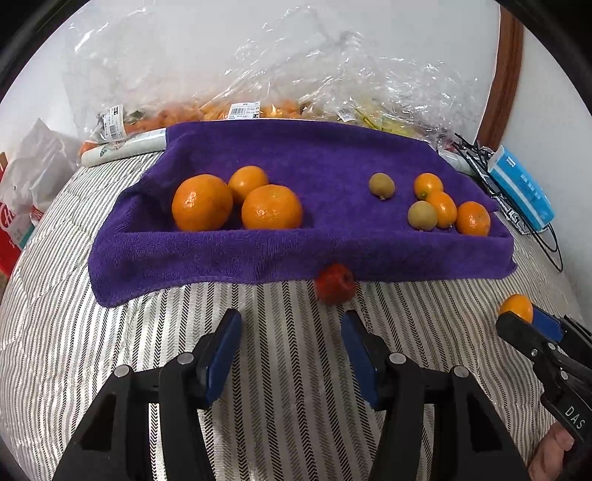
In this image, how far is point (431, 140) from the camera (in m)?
0.269

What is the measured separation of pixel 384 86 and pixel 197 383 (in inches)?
17.27

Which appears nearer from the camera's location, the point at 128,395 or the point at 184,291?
the point at 128,395

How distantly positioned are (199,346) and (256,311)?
4.8cm

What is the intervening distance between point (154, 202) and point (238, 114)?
234 millimetres

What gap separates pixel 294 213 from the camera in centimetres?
14.5

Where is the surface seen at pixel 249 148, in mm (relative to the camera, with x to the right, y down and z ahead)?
(-49, -126, 241)

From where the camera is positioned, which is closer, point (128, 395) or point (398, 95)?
point (128, 395)

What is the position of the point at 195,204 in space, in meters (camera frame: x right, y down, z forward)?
(-0.060, -0.033, 0.132)

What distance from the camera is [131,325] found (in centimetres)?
11.3

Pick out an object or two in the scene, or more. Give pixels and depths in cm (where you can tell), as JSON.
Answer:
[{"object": "orange", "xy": [516, 305]}, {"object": "purple towel", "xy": [325, 162], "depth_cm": 24.0}, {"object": "small red fruit", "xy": [334, 283], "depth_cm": 12.2}]

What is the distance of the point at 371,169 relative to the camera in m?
0.241

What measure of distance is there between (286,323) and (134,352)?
0.095 meters

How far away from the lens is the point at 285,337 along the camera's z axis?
0.121 metres

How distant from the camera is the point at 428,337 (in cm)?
12.3

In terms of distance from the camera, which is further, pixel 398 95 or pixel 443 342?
pixel 398 95

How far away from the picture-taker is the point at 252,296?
136mm

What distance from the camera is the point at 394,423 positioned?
0.046 metres
